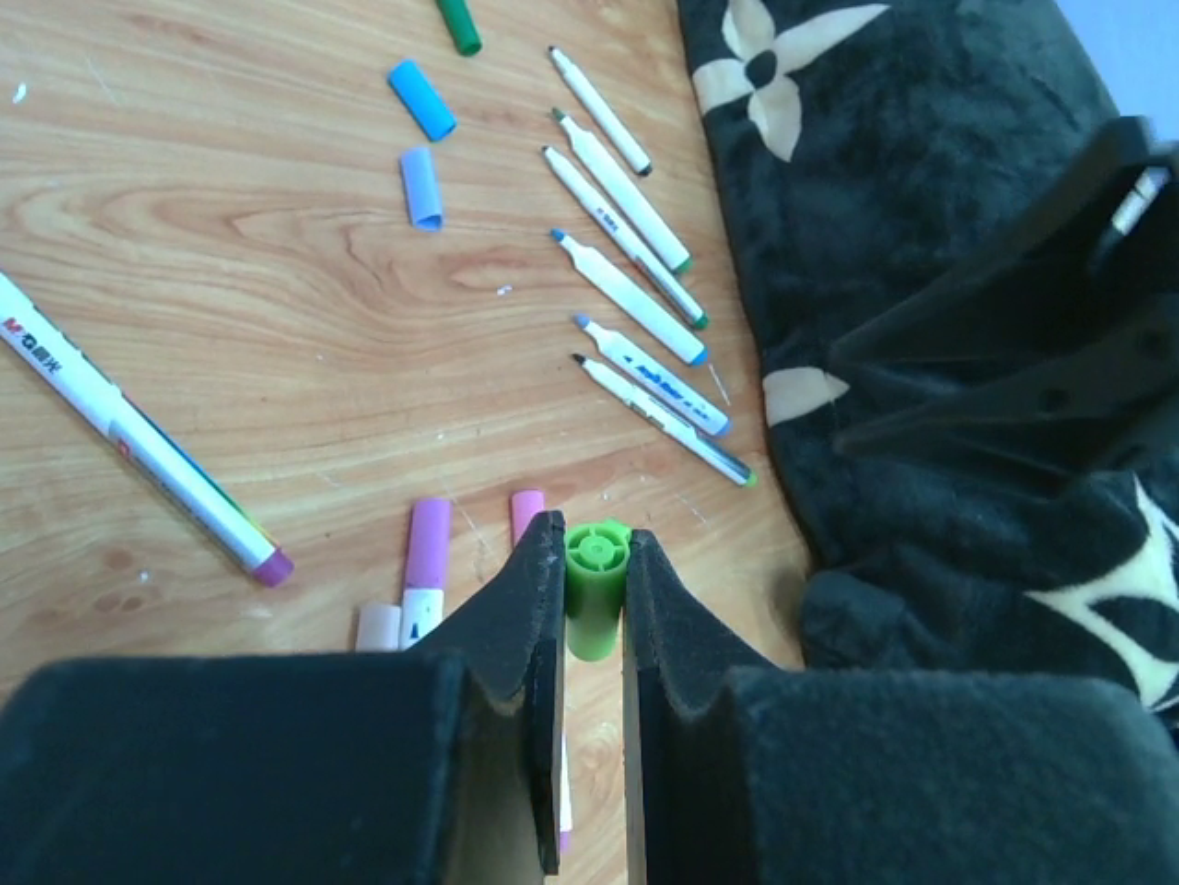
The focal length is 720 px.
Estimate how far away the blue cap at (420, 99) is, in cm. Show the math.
Actual size ≈ 3.2 cm
Edge pixels: (398, 67), (446, 134)
Apparent size = √((446 − 398)² + (134 − 67)²) = 82 px
Depth = focal length × actual size ÷ apparent size = 720 × 3.2 ÷ 82 = 28.1 cm
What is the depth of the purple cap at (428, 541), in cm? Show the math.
Actual size ≈ 2.9 cm
Edge pixels: (425, 586), (432, 498)
Apparent size = √((432 − 425)² + (586 − 498)²) = 88 px
Depth = focal length × actual size ÷ apparent size = 720 × 2.9 ÷ 88 = 23.7 cm
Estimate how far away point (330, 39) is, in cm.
27.7
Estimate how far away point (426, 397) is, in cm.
26.0
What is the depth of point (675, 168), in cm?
45.6
